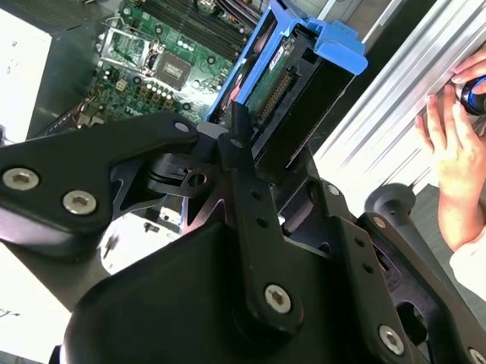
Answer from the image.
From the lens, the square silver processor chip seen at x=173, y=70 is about 44 centimeters away.
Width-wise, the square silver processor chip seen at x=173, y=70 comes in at 4 centimeters.
